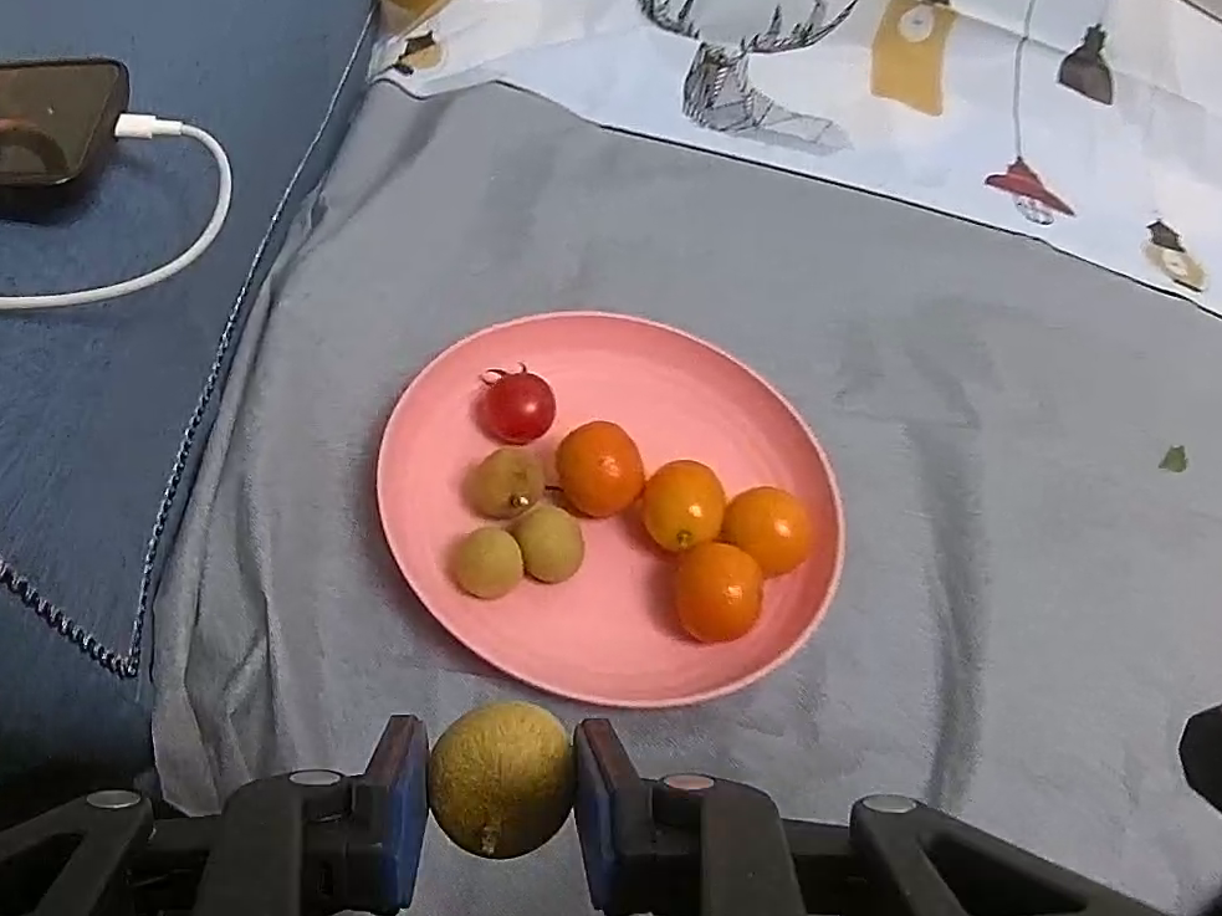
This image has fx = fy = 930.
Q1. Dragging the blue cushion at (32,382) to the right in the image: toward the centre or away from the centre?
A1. toward the centre

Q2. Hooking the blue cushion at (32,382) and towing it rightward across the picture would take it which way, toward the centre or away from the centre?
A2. toward the centre

